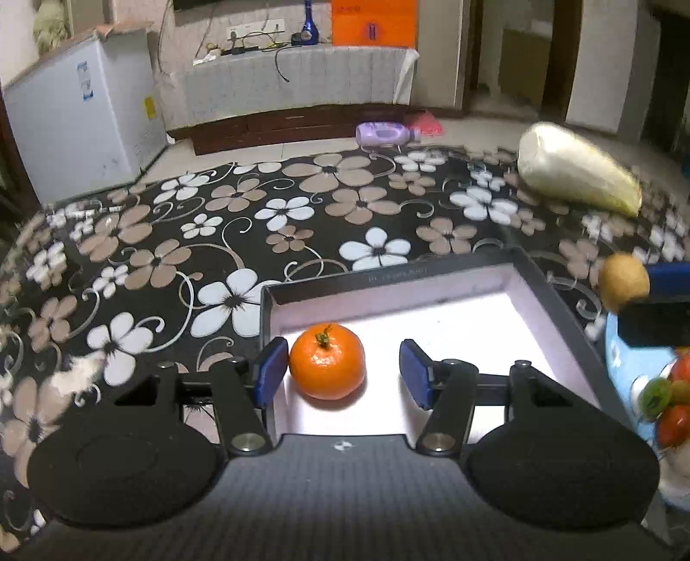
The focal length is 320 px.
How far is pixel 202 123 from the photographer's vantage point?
1.469 m

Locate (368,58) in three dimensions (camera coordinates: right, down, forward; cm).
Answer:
(12.0, -103.7, 132.0)

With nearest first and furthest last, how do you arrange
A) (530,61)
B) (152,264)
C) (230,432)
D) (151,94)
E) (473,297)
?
(230,432), (473,297), (152,264), (151,94), (530,61)

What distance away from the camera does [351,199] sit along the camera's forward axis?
0.332 metres

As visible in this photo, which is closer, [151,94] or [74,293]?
[74,293]

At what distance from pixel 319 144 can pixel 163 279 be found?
149.0cm

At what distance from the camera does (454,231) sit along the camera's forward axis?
28.9cm

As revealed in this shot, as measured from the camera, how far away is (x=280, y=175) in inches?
14.79

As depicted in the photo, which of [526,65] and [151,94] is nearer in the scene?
[151,94]

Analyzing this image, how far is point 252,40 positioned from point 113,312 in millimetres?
1926

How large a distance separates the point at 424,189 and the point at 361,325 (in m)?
0.202

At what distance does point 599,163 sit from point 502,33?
3.437 metres

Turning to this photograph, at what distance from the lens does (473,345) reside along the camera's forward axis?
0.643 ft

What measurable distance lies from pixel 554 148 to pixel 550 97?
2667 millimetres

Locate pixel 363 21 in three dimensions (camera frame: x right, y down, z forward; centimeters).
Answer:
(9.4, -119.6, 120.5)

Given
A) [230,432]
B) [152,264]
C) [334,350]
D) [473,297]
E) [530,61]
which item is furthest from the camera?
[530,61]

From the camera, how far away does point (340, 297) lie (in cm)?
19.7

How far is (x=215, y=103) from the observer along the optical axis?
1394 mm

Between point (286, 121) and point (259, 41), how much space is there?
619 mm

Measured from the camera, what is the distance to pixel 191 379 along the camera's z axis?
0.089 m

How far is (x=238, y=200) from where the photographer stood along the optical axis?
1.112 feet

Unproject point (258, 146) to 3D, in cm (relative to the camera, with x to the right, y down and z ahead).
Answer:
(-46.2, -67.3, 160.8)
